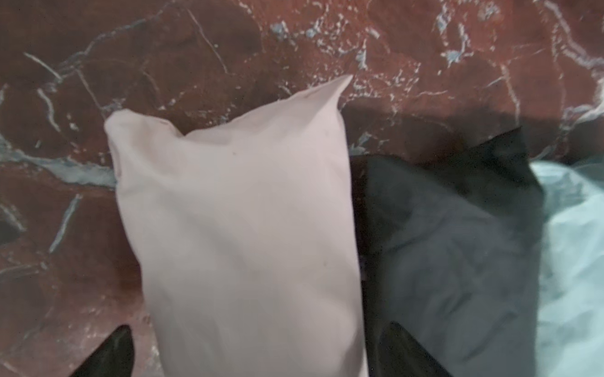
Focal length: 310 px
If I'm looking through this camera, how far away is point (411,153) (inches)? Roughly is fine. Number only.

6

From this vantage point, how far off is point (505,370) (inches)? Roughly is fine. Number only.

5

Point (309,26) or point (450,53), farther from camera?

point (450,53)

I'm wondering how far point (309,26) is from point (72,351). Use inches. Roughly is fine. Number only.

6

